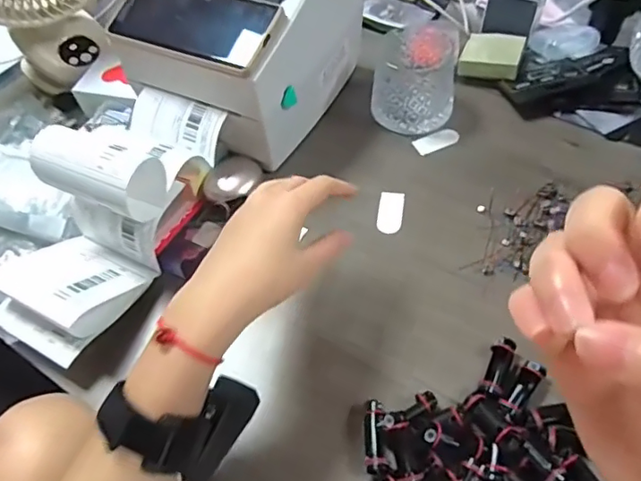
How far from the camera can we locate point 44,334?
45.3 centimetres

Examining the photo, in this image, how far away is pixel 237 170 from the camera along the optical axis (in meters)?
0.551

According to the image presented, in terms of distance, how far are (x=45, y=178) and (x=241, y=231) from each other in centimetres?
19.7

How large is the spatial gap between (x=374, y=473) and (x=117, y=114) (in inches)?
17.92

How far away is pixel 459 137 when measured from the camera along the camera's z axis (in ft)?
1.892

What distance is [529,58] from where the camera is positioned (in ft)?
2.094

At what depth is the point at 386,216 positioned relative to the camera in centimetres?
52.4

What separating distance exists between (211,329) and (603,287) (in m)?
0.225

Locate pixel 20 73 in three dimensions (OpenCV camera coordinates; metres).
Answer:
(-0.394, -0.220, 0.702)

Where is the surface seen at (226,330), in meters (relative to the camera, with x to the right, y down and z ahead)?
(-0.057, 0.054, 0.328)

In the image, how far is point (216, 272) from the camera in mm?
341

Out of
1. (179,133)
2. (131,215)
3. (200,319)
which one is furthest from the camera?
(179,133)

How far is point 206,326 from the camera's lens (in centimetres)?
32.2

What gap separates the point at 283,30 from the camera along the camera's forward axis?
475 millimetres

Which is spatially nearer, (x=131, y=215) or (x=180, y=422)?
(x=180, y=422)

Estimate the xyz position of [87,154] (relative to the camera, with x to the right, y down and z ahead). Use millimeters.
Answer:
(-183, -68, 421)

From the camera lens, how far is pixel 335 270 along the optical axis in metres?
0.499

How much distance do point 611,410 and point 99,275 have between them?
0.415 meters

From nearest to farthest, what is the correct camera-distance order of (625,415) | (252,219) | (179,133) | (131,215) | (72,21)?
(625,415), (252,219), (131,215), (179,133), (72,21)

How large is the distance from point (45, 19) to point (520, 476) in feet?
2.094

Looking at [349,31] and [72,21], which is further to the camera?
[72,21]

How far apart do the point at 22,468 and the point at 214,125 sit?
0.313 metres
